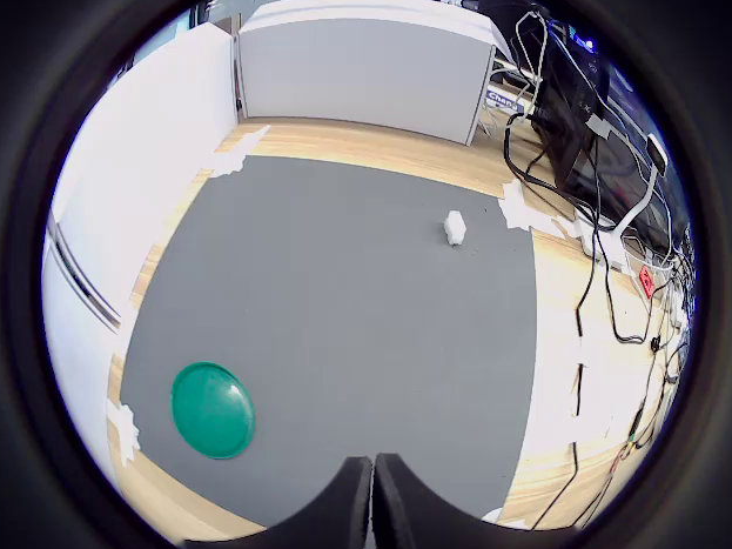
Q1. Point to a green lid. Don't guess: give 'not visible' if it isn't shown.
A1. x=210, y=409

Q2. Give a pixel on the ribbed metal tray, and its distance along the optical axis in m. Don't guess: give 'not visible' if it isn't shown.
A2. not visible

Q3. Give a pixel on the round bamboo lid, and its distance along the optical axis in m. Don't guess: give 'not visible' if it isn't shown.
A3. not visible

